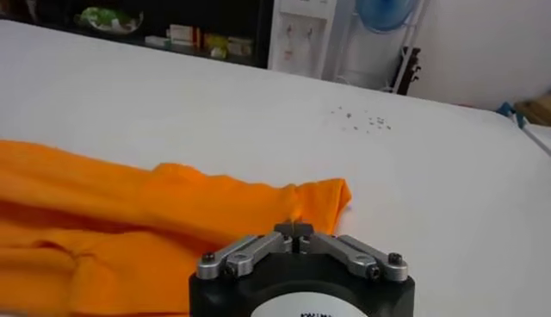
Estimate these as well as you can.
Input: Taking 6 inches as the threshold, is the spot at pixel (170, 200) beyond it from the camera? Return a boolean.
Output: true
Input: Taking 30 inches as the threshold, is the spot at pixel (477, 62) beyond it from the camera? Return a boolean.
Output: true
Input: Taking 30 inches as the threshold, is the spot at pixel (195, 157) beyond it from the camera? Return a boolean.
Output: false
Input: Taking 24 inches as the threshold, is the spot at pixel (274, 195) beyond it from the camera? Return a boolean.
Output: false
